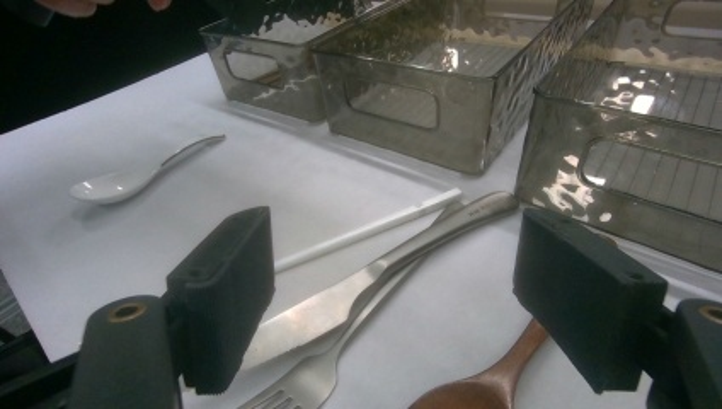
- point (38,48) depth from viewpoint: 58.4 cm
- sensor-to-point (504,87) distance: 23.9 cm
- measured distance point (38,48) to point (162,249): 56.9 cm
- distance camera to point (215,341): 6.8 cm
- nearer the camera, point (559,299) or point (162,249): point (559,299)
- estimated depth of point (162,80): 49.7 cm
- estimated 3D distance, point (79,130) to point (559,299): 49.8 cm
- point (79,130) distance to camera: 41.1 cm
